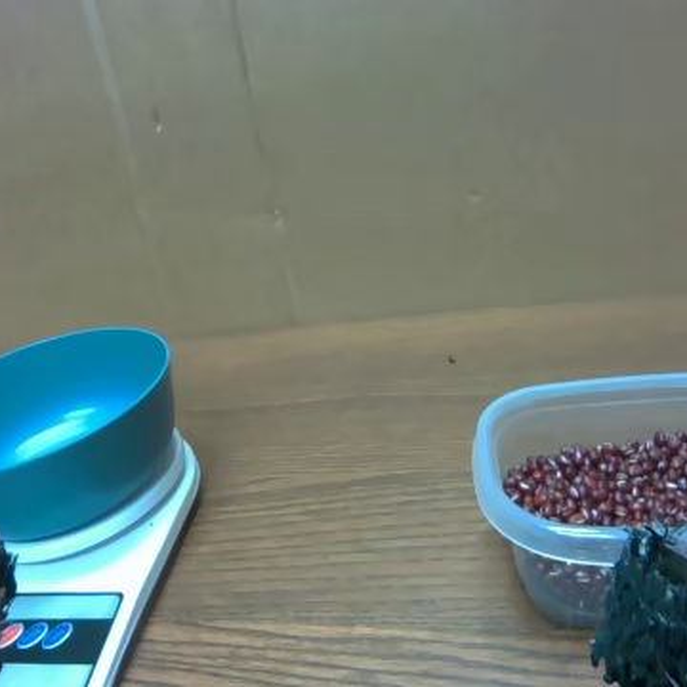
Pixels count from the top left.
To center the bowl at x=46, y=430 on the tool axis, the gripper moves 195 mm left and 172 mm down.
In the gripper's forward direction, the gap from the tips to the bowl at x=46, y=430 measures 304 mm.
